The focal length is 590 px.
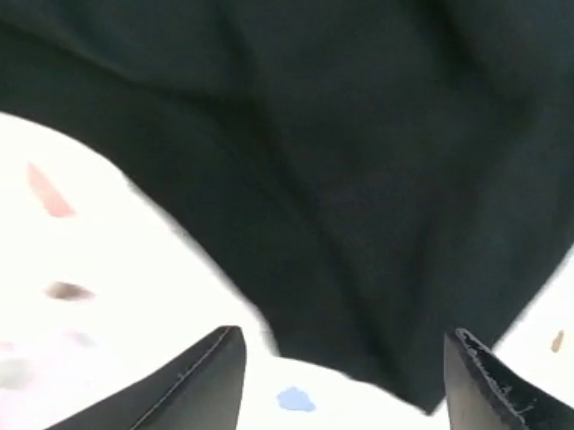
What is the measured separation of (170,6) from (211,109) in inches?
1.23

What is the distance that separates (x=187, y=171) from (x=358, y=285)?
0.070 meters

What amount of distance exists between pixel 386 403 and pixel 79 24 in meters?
0.170

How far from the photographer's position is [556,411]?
0.085 meters

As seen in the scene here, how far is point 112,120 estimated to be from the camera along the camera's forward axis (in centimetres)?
19.1

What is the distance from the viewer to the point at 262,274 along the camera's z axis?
0.208 metres

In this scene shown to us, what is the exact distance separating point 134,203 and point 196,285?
35mm

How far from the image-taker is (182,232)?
0.206 metres

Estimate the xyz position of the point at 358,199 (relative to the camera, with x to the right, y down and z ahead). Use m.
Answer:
(0.024, -0.005, 0.201)

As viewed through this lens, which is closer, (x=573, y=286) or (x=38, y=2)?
(x=38, y=2)

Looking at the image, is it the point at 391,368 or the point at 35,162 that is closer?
the point at 35,162

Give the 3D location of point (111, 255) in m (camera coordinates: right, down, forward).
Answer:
(-0.058, 0.014, 0.208)

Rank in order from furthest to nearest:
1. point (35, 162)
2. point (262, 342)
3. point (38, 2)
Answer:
point (262, 342) > point (35, 162) > point (38, 2)

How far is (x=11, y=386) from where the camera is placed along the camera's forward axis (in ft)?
0.727

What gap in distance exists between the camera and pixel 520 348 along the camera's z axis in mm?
228

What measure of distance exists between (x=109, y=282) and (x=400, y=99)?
11.6 cm

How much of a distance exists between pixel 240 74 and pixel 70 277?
9.0 cm

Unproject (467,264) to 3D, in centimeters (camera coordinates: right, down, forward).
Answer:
(6.6, 1.8, 21.0)

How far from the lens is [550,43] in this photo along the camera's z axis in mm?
188

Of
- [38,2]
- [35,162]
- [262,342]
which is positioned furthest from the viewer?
[262,342]

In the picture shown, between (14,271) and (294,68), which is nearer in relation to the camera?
(294,68)

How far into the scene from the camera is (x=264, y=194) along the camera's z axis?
19.9 centimetres

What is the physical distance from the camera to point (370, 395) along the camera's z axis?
230mm
